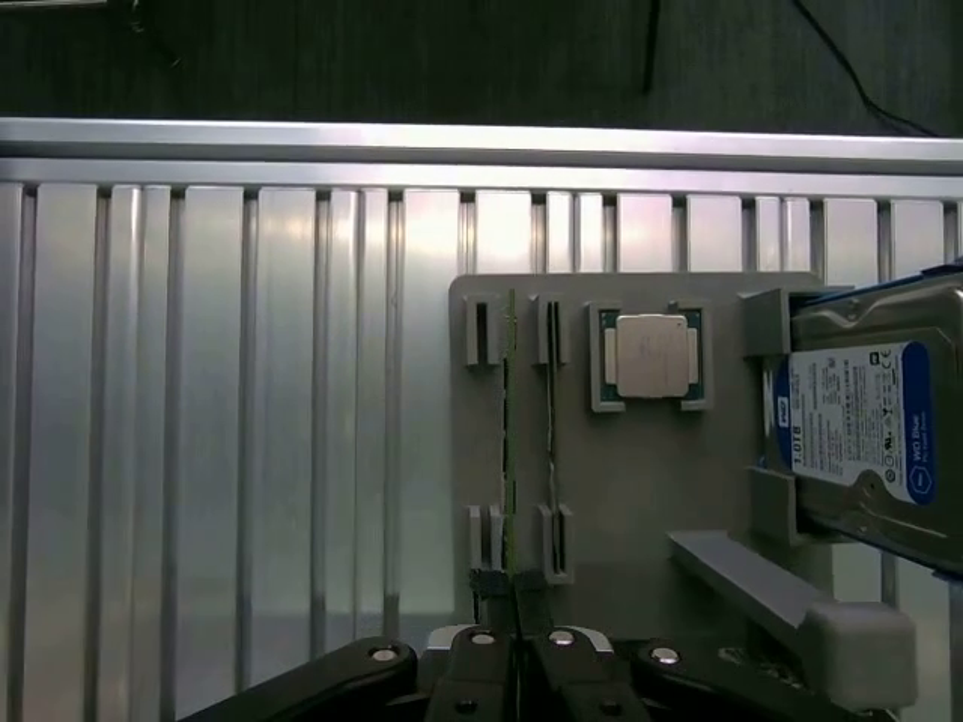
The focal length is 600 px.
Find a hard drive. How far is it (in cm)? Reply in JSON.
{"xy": [867, 387], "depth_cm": 23.6}
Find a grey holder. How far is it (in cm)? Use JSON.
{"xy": [853, 647], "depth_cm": 18.2}
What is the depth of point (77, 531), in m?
0.314
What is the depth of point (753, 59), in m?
1.236
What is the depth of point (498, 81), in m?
1.196
